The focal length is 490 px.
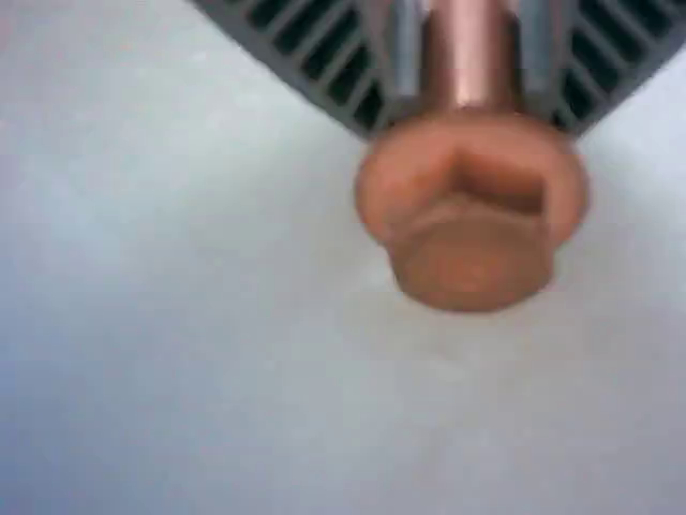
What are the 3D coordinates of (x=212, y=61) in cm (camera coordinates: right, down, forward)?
(-2.2, -3.5, 9.1)

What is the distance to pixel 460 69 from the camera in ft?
0.23

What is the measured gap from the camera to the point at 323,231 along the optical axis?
10.6cm

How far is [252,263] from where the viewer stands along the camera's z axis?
0.376 feet

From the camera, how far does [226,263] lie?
0.381ft

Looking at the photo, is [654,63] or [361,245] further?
[361,245]

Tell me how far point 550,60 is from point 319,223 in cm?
5.4

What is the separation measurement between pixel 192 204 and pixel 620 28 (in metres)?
0.09

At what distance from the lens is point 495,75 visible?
7.2 cm

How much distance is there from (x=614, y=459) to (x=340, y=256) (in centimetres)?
8.7

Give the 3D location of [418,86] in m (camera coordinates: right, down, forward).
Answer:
(0.012, -0.024, 0.070)

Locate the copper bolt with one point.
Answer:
(472, 215)

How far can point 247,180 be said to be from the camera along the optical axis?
4.05 inches

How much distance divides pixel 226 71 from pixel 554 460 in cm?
12.3

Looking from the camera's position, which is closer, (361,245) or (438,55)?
(438,55)

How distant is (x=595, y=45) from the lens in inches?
2.62

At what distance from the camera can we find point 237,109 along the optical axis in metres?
0.10

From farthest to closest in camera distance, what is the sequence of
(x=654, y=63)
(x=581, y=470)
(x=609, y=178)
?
(x=581, y=470)
(x=609, y=178)
(x=654, y=63)
